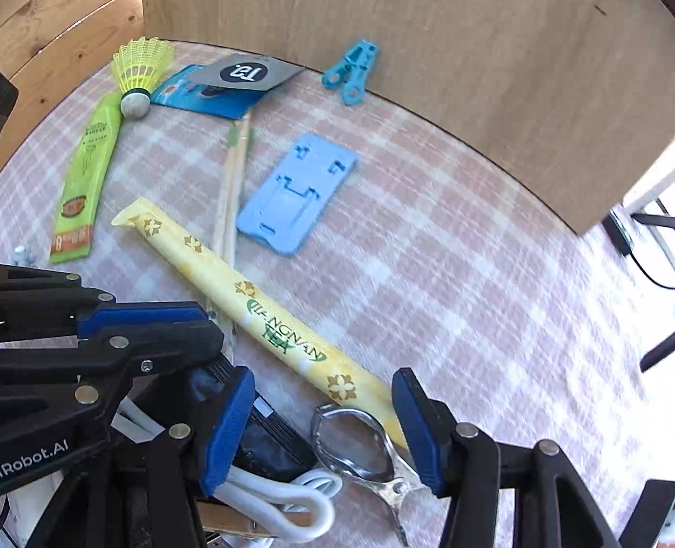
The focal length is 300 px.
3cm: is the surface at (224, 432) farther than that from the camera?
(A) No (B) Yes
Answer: B
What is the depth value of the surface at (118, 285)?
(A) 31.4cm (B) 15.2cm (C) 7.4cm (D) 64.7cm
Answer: B
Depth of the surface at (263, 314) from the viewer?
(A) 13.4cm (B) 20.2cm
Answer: A
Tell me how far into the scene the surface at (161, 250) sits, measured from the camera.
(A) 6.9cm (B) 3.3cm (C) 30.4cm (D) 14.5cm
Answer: D
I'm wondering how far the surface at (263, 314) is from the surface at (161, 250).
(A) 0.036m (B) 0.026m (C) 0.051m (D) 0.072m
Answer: D
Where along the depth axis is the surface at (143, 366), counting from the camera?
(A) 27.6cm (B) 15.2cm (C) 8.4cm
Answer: C
